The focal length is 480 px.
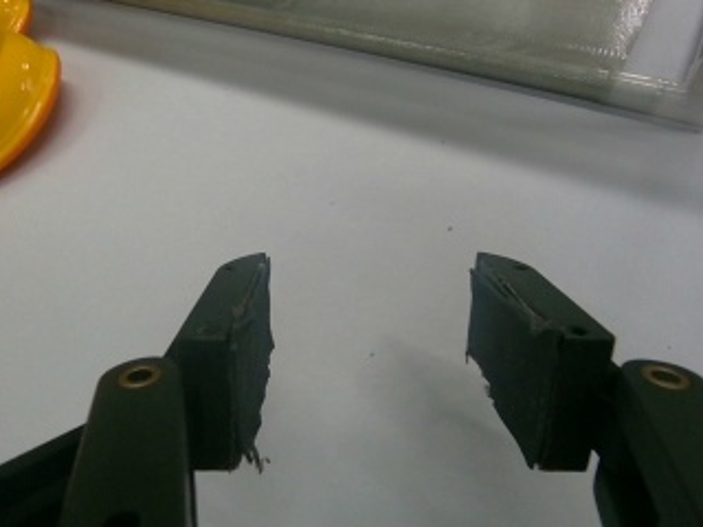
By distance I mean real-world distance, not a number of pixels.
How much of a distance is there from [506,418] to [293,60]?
0.190m

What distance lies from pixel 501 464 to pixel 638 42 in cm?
18.1

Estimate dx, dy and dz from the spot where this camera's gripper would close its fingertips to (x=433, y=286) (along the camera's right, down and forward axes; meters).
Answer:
(0.021, -0.002, 0.033)

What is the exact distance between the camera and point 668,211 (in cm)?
15.3

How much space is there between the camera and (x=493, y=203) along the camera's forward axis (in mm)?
161

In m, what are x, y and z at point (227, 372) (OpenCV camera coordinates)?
(-0.019, 0.016, 0.070)

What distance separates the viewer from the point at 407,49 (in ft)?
0.682

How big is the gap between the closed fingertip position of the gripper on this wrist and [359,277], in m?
0.038

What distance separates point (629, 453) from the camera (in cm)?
6.6

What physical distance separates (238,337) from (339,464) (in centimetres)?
6.2

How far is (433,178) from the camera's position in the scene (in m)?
0.170

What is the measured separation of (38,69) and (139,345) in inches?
5.38

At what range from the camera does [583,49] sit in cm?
20.0

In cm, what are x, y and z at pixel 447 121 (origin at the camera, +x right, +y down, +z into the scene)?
(3.7, -5.5, 18.6)

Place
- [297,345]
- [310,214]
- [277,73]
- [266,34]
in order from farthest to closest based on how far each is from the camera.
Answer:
[266,34], [277,73], [310,214], [297,345]

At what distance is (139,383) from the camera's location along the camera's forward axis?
66 mm

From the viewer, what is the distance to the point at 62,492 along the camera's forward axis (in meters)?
0.060

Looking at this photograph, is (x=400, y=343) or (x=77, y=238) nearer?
(x=400, y=343)

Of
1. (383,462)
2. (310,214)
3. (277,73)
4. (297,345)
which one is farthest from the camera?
(277,73)

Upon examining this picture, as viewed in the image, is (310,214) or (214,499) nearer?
(214,499)

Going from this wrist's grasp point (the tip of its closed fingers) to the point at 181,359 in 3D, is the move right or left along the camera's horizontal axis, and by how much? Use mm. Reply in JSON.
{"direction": "left", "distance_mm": 29}

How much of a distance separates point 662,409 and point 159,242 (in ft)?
0.499

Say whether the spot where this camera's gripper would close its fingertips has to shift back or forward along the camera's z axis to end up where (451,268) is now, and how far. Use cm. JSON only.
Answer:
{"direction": "forward", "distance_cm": 3.6}

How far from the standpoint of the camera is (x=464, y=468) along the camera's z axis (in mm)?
116

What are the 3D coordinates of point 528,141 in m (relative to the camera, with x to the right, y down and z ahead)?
(0.064, -0.044, 0.176)

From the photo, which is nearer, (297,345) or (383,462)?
(383,462)

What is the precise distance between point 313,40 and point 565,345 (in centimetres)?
20.2
